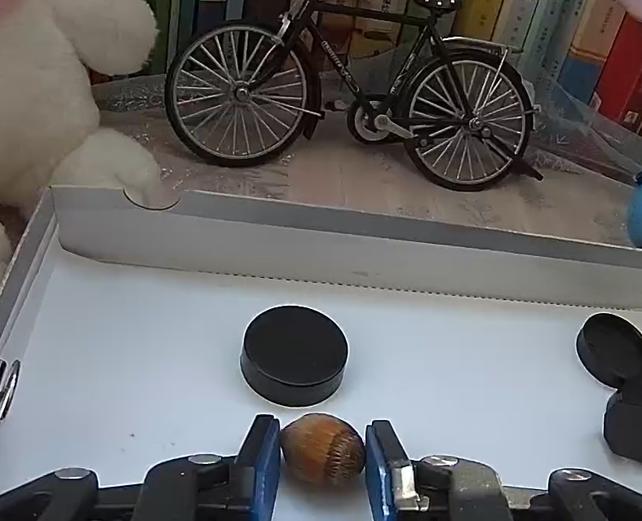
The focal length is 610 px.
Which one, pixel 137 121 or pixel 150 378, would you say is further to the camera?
pixel 137 121

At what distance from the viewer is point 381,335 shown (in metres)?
0.21

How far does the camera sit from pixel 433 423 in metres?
0.19

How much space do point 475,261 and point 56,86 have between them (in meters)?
0.17

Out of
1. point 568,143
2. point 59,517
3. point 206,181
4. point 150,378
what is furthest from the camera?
point 568,143

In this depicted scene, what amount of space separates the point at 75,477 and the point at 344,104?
9.08 inches

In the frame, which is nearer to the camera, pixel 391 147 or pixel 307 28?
pixel 307 28

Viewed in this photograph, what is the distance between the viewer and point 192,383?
18.2cm

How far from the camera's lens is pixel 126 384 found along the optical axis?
17.6cm

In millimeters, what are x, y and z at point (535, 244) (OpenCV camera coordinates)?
(80, -7, 219)

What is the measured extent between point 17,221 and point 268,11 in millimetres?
158

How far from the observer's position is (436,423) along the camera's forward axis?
188mm

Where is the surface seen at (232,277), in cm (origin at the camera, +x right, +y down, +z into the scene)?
(-3.2, 0.6, 21.7)

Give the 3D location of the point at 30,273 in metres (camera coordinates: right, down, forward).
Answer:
(-0.092, 0.003, 0.177)

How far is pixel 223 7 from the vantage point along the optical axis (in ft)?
0.93

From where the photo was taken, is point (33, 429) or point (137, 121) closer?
point (33, 429)

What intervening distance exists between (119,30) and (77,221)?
0.246 ft

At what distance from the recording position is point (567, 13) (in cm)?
30.2

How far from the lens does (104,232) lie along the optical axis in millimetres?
205

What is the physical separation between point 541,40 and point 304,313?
0.23m

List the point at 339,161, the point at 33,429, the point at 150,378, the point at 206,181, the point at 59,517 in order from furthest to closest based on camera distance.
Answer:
the point at 339,161
the point at 206,181
the point at 150,378
the point at 33,429
the point at 59,517

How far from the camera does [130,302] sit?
20.0cm

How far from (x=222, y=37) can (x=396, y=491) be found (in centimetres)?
22.1
